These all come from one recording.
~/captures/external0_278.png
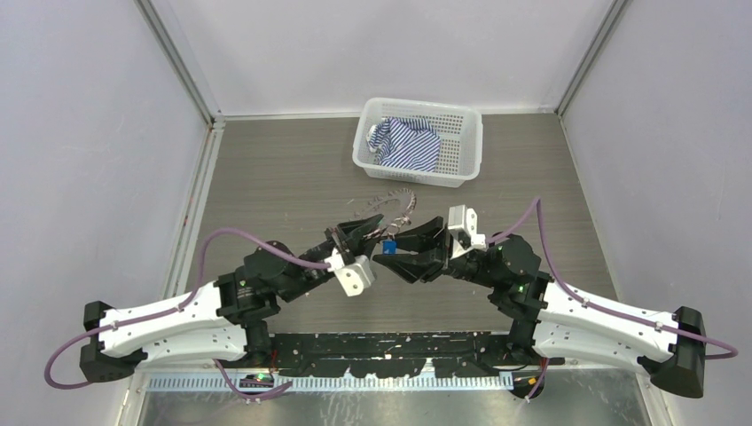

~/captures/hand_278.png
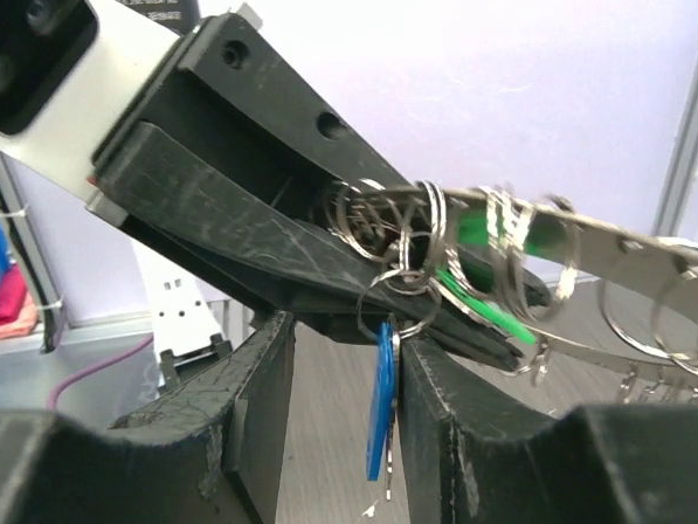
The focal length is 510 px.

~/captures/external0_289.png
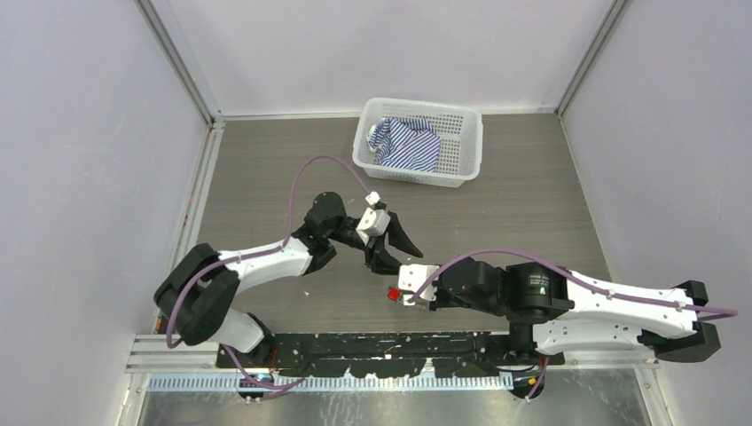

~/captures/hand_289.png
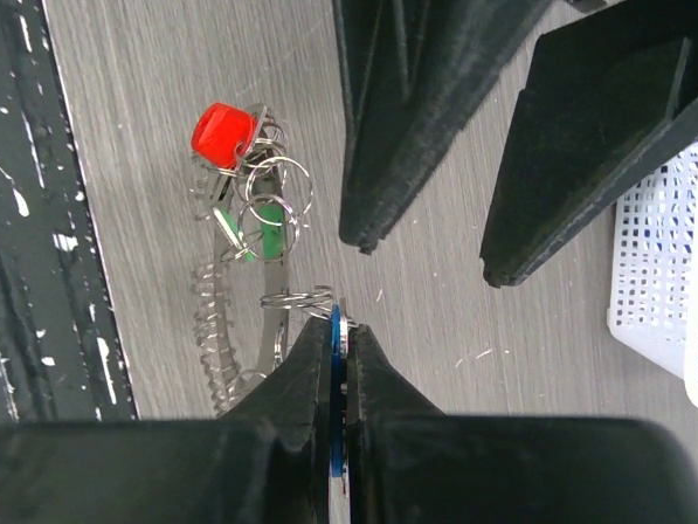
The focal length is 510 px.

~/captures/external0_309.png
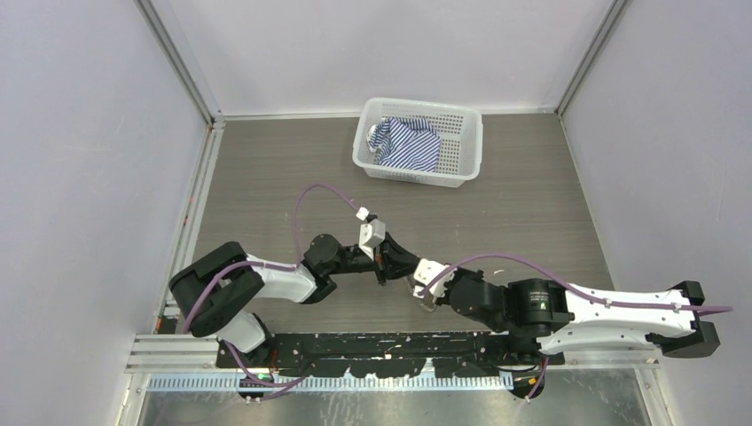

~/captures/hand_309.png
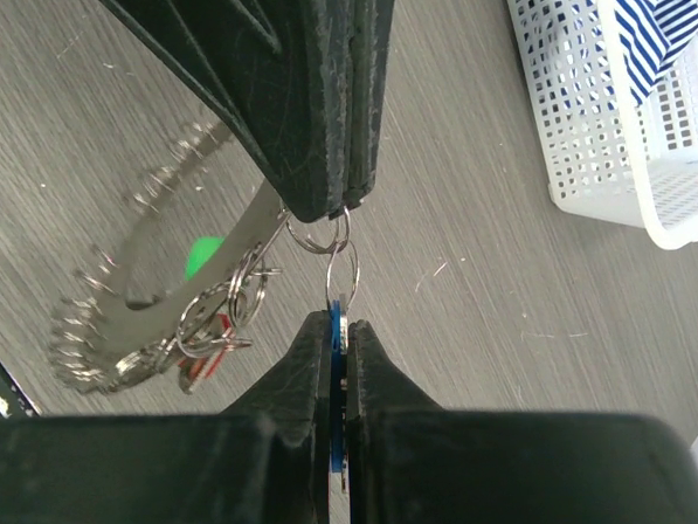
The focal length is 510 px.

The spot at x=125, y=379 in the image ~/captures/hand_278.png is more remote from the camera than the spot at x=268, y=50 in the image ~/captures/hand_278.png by 20.9in.
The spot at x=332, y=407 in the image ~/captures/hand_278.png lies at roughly 23.9in from the camera.
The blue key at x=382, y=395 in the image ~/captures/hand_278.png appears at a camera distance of 5.0in.
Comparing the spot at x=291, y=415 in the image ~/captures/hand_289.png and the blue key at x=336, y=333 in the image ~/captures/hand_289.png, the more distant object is the blue key at x=336, y=333 in the image ~/captures/hand_289.png.
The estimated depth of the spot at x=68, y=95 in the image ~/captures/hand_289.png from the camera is 11.0in.
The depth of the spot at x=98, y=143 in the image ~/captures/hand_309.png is 10.5in.
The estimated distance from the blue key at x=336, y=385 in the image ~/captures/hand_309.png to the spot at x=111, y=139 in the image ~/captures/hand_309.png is 9.1in.
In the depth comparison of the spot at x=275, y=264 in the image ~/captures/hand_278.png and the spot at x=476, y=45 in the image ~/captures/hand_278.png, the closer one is the spot at x=275, y=264 in the image ~/captures/hand_278.png.
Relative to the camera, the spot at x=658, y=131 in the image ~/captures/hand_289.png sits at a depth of 4.4in.
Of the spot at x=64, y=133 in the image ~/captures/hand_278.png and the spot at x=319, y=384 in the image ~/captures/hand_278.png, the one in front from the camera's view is the spot at x=64, y=133 in the image ~/captures/hand_278.png.
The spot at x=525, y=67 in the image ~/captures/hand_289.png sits 16.3in from the camera.
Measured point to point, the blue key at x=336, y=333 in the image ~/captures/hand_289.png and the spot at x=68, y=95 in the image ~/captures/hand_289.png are 9.6in apart.
